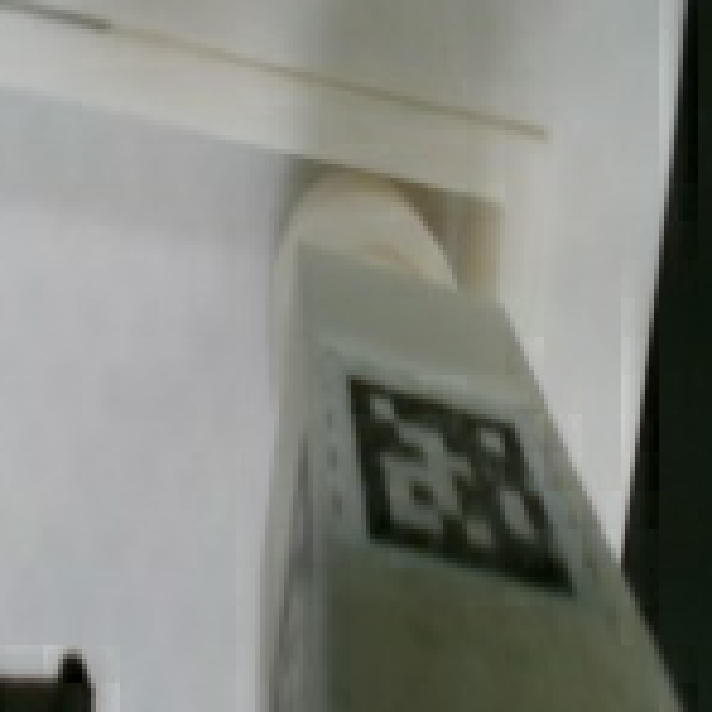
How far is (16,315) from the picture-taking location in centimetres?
14.4

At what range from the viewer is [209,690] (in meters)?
0.16

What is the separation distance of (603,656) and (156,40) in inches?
3.26

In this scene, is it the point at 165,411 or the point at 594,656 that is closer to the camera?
the point at 594,656

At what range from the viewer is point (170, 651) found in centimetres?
15.9

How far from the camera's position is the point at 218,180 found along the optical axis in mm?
145

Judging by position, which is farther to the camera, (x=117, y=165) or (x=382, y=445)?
(x=117, y=165)

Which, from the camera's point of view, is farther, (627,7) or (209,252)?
(209,252)

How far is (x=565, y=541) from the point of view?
7.9 centimetres

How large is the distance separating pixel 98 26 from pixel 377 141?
44mm

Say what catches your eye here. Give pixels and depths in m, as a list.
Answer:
- white leg [440,521]: 0.075 m
- big white tray [55,329]: 0.145 m

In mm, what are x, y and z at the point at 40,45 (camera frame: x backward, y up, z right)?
(-114, 26, -47)

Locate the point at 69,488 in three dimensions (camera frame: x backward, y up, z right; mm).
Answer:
(-150, -15, -56)

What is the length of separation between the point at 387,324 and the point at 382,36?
3.1cm

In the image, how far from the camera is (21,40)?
11.4cm

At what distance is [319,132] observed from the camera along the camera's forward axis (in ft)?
0.40

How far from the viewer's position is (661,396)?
161mm
